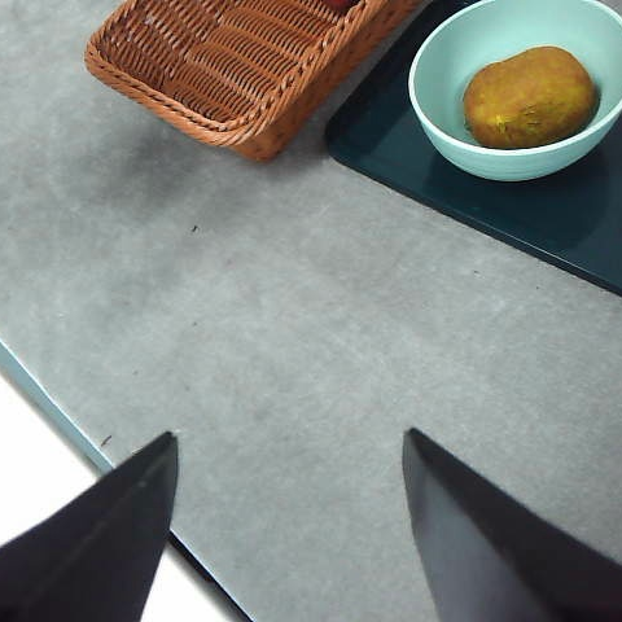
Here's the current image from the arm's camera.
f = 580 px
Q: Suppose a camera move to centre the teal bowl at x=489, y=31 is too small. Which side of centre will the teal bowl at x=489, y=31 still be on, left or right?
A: right
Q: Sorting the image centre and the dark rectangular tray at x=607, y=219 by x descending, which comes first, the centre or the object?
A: the object
